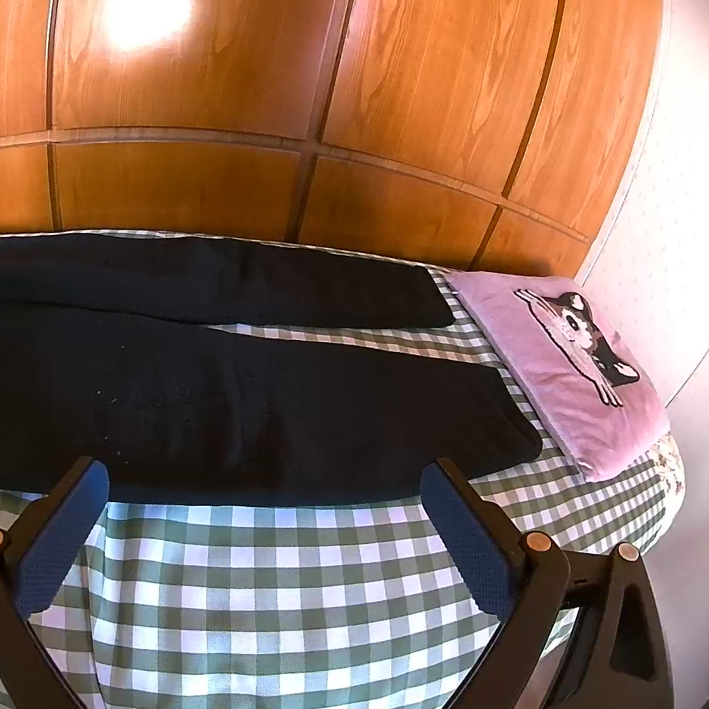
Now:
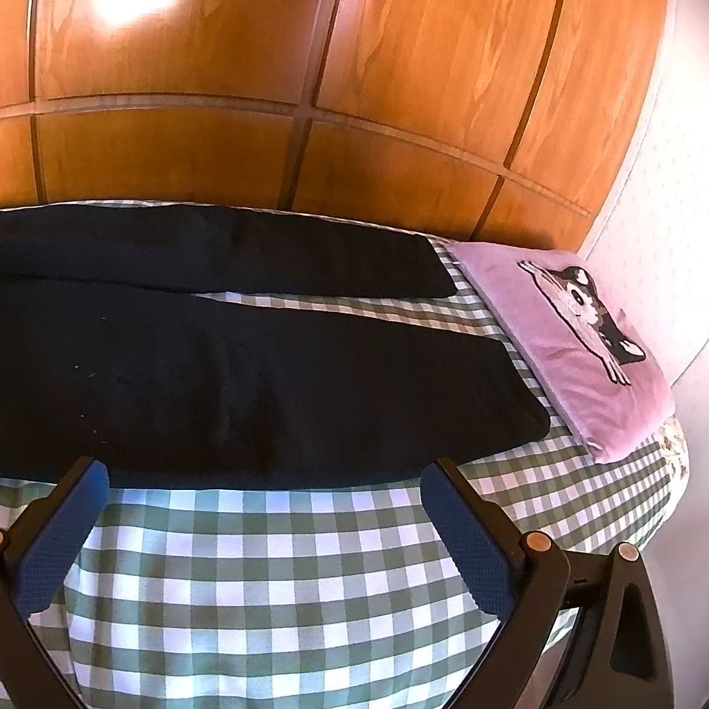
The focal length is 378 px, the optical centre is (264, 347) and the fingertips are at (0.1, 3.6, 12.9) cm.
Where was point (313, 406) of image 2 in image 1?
[317, 430]
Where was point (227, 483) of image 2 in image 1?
[237, 500]
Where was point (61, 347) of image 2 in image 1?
[79, 372]
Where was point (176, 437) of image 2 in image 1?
[189, 459]
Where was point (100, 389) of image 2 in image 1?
[118, 413]
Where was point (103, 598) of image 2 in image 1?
[125, 603]
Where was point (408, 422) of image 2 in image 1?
[406, 445]
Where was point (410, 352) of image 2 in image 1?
[408, 380]
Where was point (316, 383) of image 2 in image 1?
[320, 409]
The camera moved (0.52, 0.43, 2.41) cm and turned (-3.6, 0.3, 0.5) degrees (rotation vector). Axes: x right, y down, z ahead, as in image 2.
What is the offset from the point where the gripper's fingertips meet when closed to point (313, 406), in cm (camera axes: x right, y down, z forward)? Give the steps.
In image 1: (317, 430)
Lens distortion: small
Corrected for the turn = (317, 430) rotated by (3.6, -0.3, -0.5) degrees = (315, 405)
Disparity in x = 315 − 313 = 2 px, too small to triangulate
Depth ≈ 27.0 cm
Right of the camera = (x − centre x) × depth / focal length = (313 − 264) × 27.0 / 378 = 3.5 cm
Down from the camera = (y − centre y) × depth / focal length = (406 − 347) × 27.0 / 378 = 4.2 cm
From the fingertips = (right, down, depth) − fingertips = (3.5, 4.2, 27.0) − (0.1, 3.6, 12.9) = (3.4, 0.6, 14.1) cm
Between the fingers? no
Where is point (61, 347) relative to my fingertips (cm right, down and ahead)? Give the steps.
In image 1: (79, 372)
Lens distortion: too large to triangulate
Depth ≈ 26.8 cm
Right of the camera ≈ -16.1 cm
Down from the camera ≈ 0.0 cm
From the fingertips = (right, down, depth) − fingertips = (-16.1, 0.0, 26.8) − (0.1, 3.6, 12.9) = (-16.2, -3.6, 13.9) cm
Between the fingers? no
